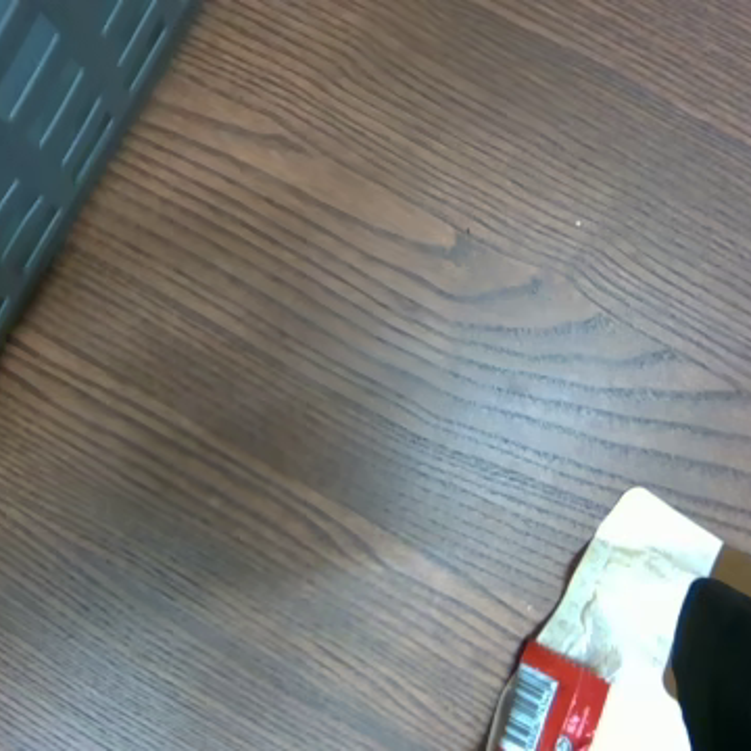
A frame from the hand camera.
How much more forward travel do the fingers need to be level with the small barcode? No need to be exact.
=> Approximately 0.11m
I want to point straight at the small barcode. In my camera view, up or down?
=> Down
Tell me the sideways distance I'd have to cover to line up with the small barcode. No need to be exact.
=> Right 0.09m
